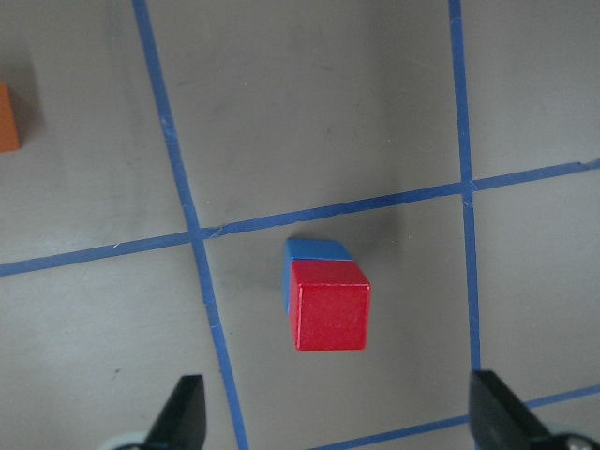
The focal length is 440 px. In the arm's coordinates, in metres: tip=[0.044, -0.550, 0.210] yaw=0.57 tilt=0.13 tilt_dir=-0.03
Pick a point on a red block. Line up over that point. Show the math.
Red block: pixel (330, 292)
Where the gripper would land: (296, 271)
Offset right in the picture ≈ 0.020 m
Offset up in the picture ≈ -0.009 m
Picture right, in the arm's axes = (cos(yaw), sin(yaw)) = (cos(0.57), sin(0.57)) = (0.842, 0.540)
Picture up, in the arm's axes = (-sin(yaw), cos(yaw)) = (-0.540, 0.842)
Move = offset right × picture right + offset up × picture up = 0.020 × (0.842, 0.540) + (-0.009) × (-0.540, 0.842) = (0.022, 0.003) m
New position = tip + move = (0.044, -0.550) + (0.022, 0.003) = (0.066, -0.547) m
Distance to move = √(0.022² + 0.003²) = 0.022 m
Lined up before moving (within 0.02 m)? 0.022 ≥ 0.02, so no
